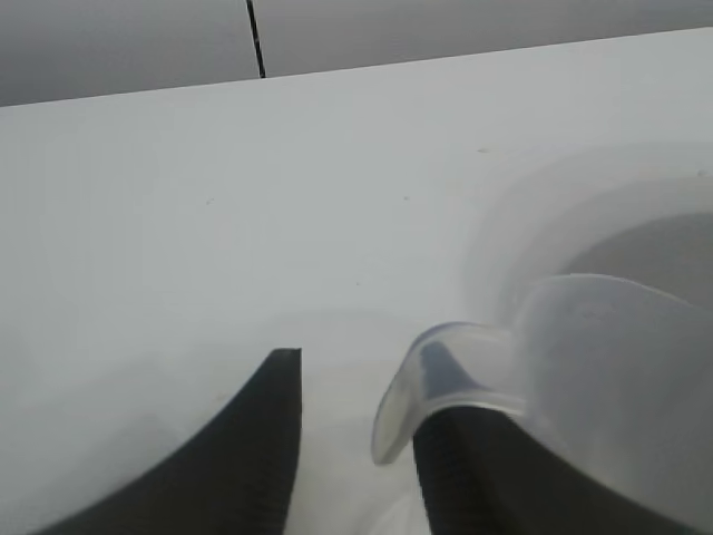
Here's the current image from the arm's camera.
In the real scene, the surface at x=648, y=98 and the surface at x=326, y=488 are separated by 28.3 cm, point to point.
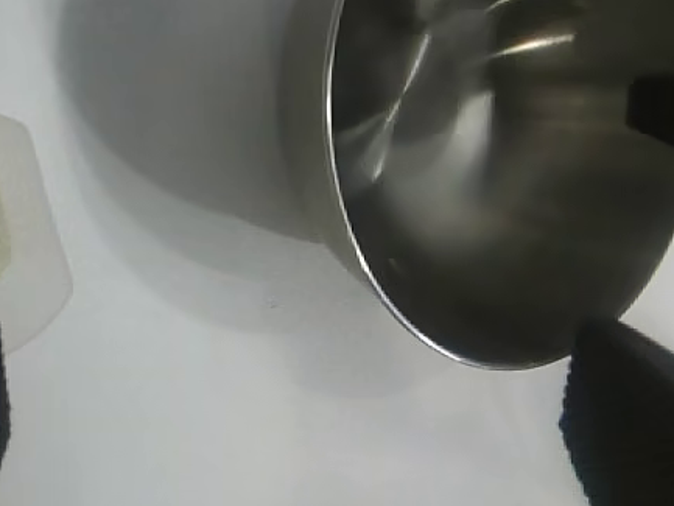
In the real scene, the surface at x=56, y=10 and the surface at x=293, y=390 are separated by 20.1 cm, point to point.
